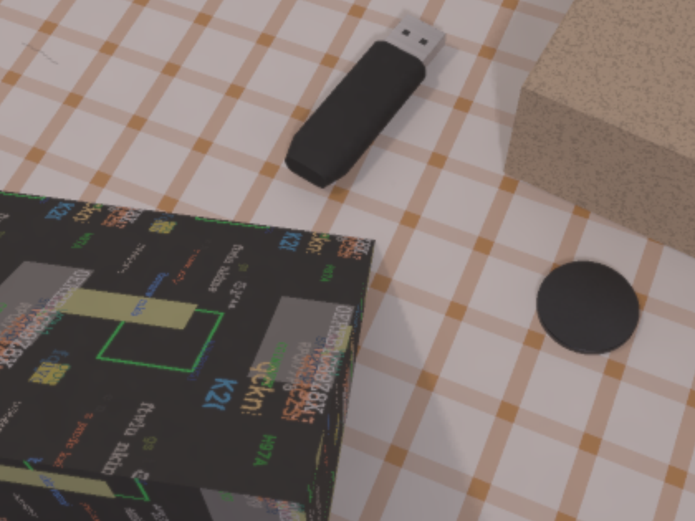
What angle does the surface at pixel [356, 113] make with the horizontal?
about 0 degrees
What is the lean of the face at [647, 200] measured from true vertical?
about 0 degrees
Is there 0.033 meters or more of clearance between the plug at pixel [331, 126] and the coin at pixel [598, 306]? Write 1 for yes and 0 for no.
1
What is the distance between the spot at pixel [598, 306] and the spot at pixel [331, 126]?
about 0.075 meters
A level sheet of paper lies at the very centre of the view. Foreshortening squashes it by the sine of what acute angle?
about 61 degrees
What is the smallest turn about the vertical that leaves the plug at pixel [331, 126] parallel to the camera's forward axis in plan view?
about 35 degrees
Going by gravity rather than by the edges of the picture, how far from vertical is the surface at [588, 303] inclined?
about 90 degrees
